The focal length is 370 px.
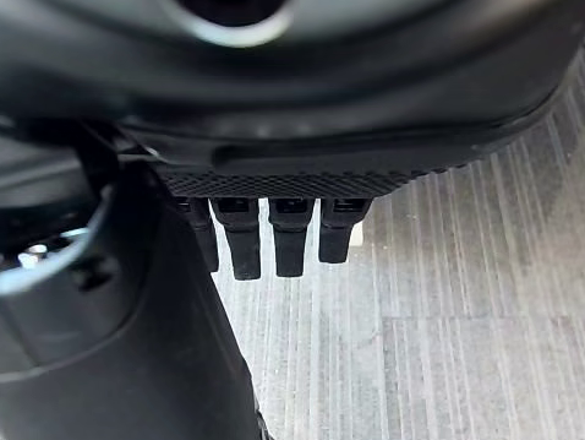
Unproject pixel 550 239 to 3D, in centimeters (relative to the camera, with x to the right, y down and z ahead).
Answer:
(42.4, 3.2, 60.9)

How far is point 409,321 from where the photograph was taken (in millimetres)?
607

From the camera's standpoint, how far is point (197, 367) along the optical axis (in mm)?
72

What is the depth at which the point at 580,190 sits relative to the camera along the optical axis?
24.79 inches

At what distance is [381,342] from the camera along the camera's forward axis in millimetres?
604

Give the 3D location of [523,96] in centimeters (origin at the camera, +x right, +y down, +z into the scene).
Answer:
(3.7, -2.0, 6.0)

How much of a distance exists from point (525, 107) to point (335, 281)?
61.5cm

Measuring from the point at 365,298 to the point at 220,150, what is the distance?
2.003 ft

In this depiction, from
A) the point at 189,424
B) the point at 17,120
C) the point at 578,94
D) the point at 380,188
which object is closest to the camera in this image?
the point at 17,120

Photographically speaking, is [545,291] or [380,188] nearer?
[380,188]

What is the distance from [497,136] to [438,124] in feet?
0.05

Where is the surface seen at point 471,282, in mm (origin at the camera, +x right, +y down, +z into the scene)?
(296, 103, 609)

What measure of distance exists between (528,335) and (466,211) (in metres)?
0.22

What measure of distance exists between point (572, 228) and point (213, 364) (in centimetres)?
71.5

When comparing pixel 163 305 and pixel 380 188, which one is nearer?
pixel 163 305

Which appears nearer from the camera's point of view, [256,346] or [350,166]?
[350,166]

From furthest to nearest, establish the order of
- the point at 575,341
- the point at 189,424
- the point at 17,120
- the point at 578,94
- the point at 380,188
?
the point at 578,94, the point at 575,341, the point at 380,188, the point at 189,424, the point at 17,120

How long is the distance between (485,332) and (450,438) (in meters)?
0.16

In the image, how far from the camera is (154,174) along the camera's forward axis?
0.223 feet

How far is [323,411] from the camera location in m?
0.58

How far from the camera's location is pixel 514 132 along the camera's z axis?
0.224ft

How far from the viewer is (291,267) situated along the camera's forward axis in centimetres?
21.2

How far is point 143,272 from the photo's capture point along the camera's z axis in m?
0.06
